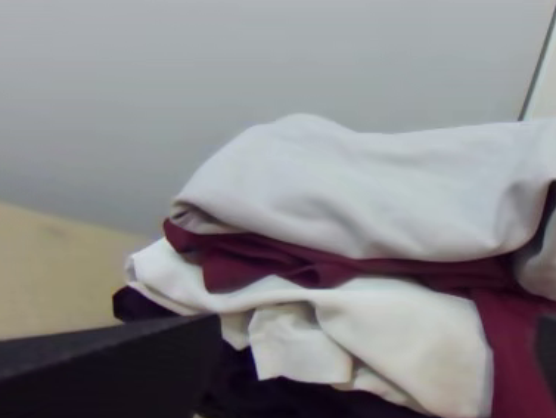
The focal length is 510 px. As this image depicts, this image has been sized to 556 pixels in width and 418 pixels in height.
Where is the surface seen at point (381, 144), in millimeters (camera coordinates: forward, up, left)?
(303, 40, -62)

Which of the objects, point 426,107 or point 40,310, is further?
point 426,107

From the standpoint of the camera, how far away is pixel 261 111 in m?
0.618

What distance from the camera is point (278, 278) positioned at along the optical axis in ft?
0.828

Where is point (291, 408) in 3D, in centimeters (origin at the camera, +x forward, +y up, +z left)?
(26.8, -11.0, -0.4)

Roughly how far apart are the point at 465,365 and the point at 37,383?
8.16 inches

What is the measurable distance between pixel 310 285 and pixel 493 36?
0.582 m

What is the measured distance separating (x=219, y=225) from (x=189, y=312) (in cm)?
6.1

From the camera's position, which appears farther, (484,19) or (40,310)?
(484,19)

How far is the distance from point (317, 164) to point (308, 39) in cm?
37.7

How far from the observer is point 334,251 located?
24.3 cm

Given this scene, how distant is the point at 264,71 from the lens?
603 mm

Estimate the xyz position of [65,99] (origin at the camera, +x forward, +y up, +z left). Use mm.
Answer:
(553, 124, 255)

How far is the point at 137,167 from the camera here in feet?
1.967

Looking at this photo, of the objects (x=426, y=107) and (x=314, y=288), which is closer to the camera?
(x=314, y=288)

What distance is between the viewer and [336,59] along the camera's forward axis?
2.032 feet

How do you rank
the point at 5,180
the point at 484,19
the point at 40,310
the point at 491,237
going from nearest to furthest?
the point at 491,237 < the point at 40,310 < the point at 5,180 < the point at 484,19

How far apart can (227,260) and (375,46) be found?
45.4 cm

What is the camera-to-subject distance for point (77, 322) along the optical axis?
14.18 inches

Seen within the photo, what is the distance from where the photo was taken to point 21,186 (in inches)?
22.30

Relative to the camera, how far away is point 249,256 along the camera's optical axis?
265mm

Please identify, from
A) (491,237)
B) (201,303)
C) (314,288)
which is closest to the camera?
(491,237)

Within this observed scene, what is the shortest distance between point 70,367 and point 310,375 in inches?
7.61
